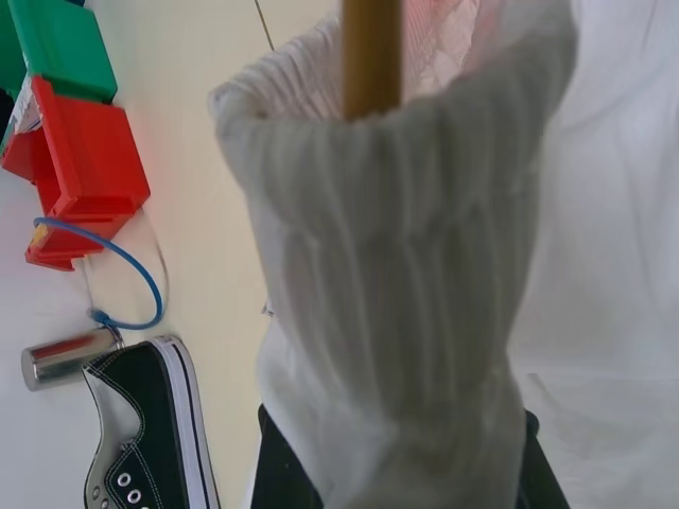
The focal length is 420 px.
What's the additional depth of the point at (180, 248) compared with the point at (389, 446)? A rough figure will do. Approximately 34 cm.
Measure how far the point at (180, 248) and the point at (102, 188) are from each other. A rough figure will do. About 9 cm apart.
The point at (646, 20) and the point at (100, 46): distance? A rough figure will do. They're about 53 cm apart.
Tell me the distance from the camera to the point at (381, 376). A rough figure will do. The camera is 7 cm from the point at (381, 376).
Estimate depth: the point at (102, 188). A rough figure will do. Somewhere near 40 cm.
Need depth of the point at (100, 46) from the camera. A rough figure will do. I'd say 47 cm.
